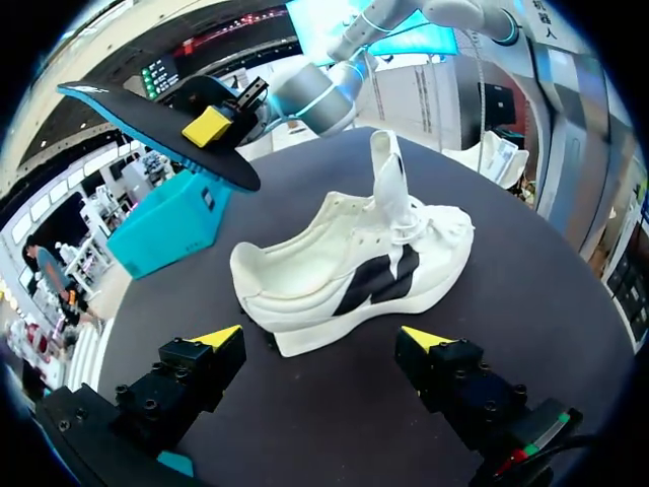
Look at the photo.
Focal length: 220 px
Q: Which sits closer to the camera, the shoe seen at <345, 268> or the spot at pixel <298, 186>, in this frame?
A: the shoe seen at <345, 268>
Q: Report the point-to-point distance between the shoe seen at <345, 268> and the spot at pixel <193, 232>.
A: 14.8 in
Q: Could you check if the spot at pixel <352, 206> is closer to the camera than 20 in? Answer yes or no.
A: yes
